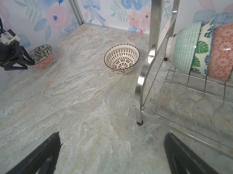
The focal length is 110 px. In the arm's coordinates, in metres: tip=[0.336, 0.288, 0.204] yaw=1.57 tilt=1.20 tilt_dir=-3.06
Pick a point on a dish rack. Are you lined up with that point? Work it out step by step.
Dish rack: at (157, 12)
Going straight down, the gripper lands at: (128, 163)
Gap right in the picture ≈ 0.068 m
Gap up in the picture ≈ 0.130 m
Picture right, in the arm's axes = (cos(yaw), sin(yaw)) = (cos(1.57), sin(1.57)) = (0.001, 1.000)
Picture up, in the arm's axes = (-sin(yaw), cos(yaw)) = (-1.000, 0.001)
Move = gap right * picture right + gap up * picture up = 0.068 * (0.001, 1.000) + 0.130 * (-1.000, 0.001) = (-0.130, 0.068) m
Goal = tip + move = (0.336, 0.288) + (-0.130, 0.068) = (0.206, 0.356) m
Distance to move = sqrt((-0.130)^2 + 0.068^2) = 0.147 m
Lined up (within 0.02 m)? 0.147 >= 0.02, so no
